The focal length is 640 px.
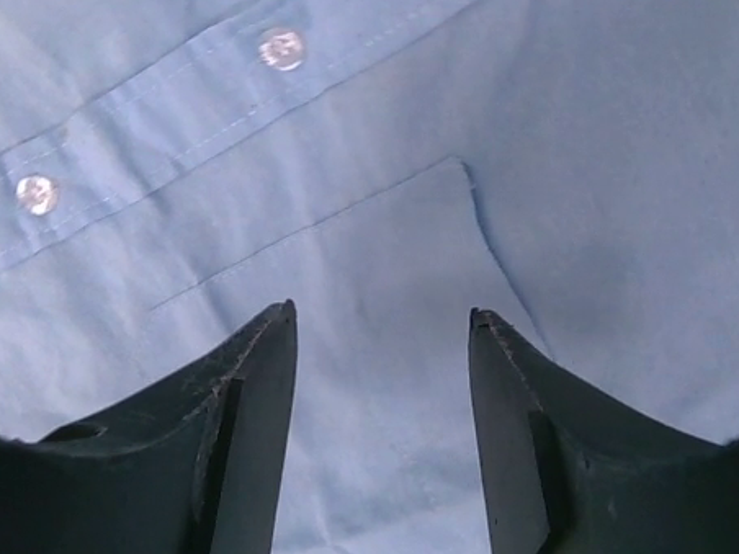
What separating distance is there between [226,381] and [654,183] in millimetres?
120

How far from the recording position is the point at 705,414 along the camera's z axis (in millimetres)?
183

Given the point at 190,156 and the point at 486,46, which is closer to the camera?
the point at 486,46

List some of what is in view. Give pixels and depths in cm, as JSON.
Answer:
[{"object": "button strip", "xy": [277, 49], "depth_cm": 16.1}]

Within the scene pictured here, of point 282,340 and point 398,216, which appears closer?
point 282,340

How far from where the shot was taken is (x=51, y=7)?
168mm

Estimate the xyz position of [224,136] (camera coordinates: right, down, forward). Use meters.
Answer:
(-0.039, -0.038, 0.173)

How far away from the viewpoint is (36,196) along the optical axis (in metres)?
0.191

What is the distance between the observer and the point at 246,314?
0.196 meters

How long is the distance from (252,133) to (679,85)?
109mm

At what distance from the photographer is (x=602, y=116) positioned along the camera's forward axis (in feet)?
0.510

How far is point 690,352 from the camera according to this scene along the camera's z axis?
17.7 cm

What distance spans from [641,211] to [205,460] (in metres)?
0.130

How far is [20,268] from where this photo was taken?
0.203m

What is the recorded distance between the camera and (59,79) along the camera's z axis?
175 mm

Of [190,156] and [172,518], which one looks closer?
[172,518]

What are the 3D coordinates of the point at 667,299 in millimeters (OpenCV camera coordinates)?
(82, 6, 172)

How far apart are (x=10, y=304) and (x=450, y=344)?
14.1 centimetres
